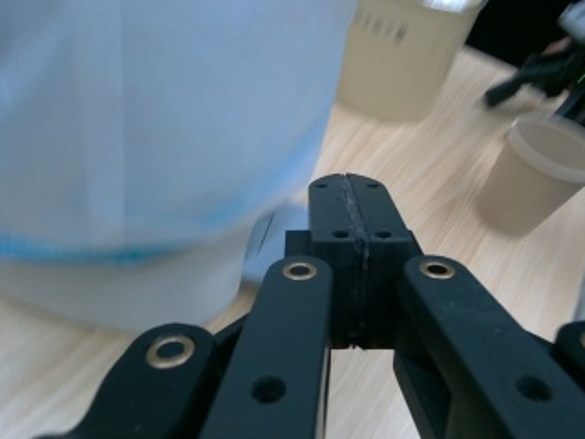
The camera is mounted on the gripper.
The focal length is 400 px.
Query: how wide would u say the cup located at (527, 169) is
[cm] Roughly is fine. Number only.
Result: 7
Query: How far does the camera sit from the cup located at (527, 169), in cm? Roughly is fine. Number only.
Result: 30
